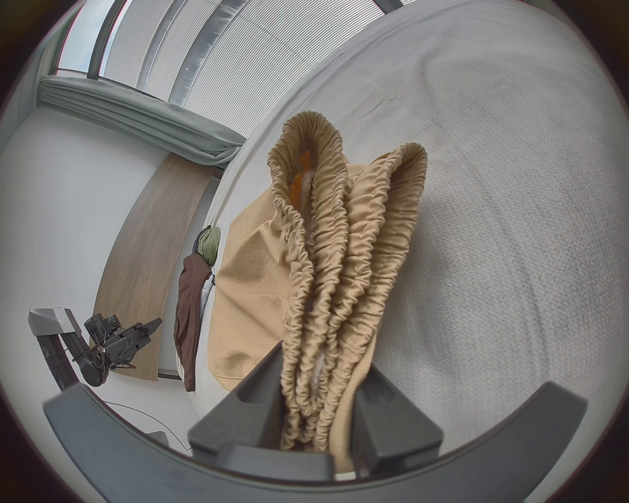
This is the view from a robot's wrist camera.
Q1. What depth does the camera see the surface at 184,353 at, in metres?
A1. 0.394

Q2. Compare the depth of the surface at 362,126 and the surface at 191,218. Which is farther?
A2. surface at 191,218

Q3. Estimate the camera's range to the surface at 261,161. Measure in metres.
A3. 0.377

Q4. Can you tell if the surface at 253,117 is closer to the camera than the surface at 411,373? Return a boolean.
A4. false

